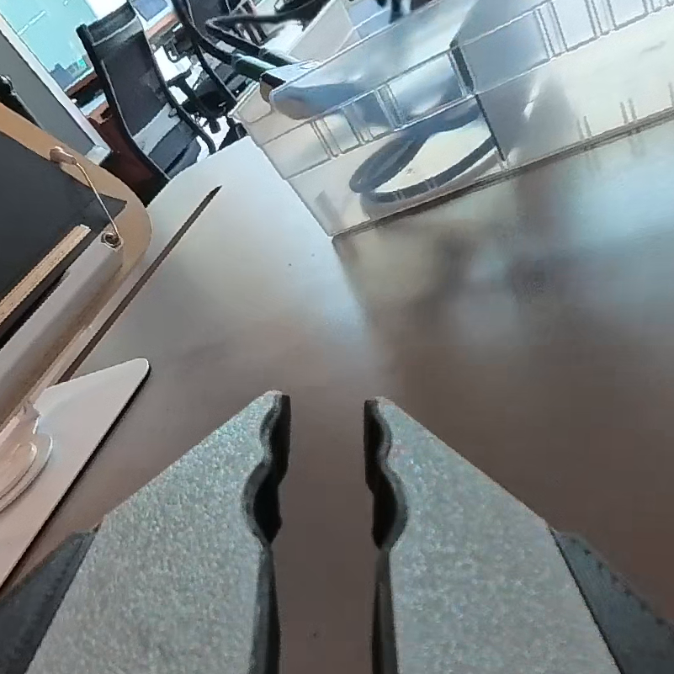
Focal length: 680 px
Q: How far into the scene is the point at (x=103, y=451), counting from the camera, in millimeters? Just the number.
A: 426
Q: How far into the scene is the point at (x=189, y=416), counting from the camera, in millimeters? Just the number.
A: 401
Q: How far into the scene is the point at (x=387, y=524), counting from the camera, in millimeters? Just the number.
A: 105
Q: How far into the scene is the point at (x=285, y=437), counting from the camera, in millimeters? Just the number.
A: 125
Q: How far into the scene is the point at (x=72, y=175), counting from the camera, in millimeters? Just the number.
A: 461
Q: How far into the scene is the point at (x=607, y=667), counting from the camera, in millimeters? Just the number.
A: 70
